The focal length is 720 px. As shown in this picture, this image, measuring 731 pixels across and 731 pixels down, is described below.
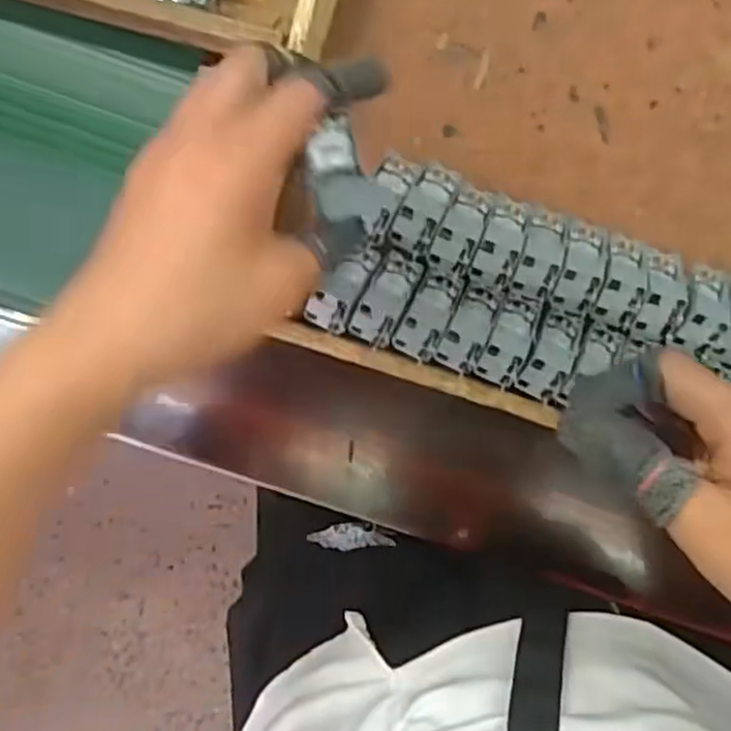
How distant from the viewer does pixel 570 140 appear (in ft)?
1.387

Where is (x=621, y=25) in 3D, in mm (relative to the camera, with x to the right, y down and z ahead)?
(153, -203, 402)

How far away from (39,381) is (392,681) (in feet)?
0.782

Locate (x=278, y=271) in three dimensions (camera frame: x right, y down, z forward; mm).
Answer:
(-31, -36, 276)

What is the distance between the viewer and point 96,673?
122.0 cm

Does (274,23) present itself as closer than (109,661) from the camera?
Yes

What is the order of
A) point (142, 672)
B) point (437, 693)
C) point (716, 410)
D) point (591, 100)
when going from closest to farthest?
point (716, 410)
point (437, 693)
point (591, 100)
point (142, 672)

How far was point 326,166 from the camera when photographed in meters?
0.316

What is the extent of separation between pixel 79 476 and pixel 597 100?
104.1 cm

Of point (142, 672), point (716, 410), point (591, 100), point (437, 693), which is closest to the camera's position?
point (716, 410)

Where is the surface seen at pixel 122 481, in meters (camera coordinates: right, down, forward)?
(-0.377, 0.180, 1.221)

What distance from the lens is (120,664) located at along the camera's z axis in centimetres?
122.1

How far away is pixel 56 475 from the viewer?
0.284 meters

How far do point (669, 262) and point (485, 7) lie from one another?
0.615 ft

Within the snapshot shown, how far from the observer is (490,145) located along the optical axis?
0.428m

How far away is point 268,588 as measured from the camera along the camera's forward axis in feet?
1.628

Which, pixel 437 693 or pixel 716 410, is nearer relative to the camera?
pixel 716 410

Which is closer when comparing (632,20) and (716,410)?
(716,410)

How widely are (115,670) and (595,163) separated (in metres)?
1.125

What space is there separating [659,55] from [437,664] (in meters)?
0.369

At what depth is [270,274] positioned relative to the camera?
0.273 m

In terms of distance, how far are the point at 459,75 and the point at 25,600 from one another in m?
1.118

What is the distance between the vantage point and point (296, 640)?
0.460 metres
